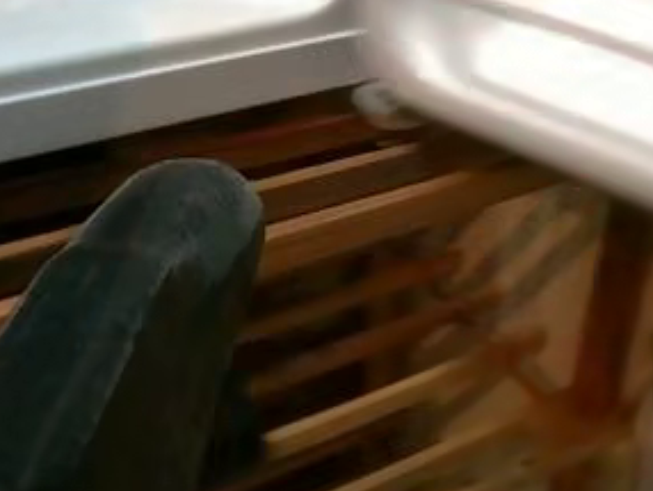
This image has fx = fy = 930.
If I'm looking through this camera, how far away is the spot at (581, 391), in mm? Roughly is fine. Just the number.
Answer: 514
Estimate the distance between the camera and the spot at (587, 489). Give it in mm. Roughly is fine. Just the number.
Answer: 555
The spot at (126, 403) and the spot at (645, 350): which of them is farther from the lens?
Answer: spot at (645, 350)
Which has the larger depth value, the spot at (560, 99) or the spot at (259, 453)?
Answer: spot at (259, 453)
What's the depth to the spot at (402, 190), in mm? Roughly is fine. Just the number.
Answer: 329
